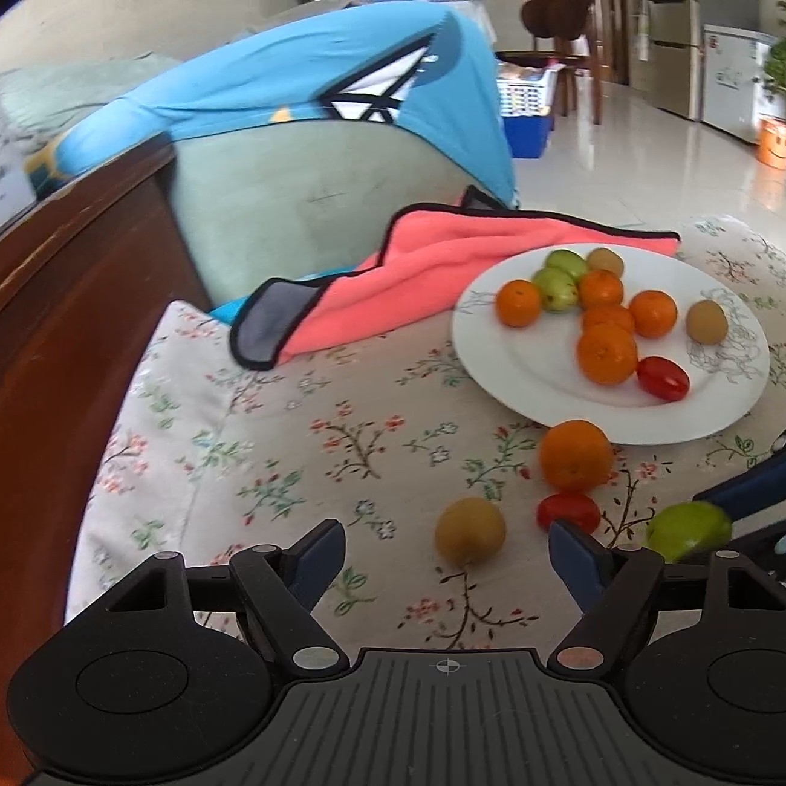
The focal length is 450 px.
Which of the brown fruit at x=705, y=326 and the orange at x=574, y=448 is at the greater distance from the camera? The brown fruit.
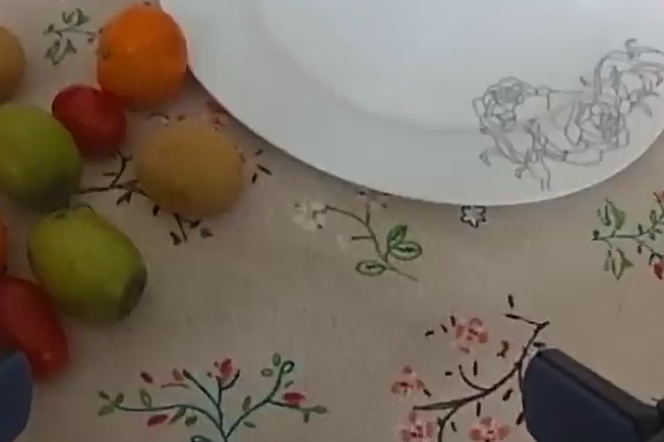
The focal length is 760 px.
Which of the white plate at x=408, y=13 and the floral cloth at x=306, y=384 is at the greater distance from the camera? The white plate.
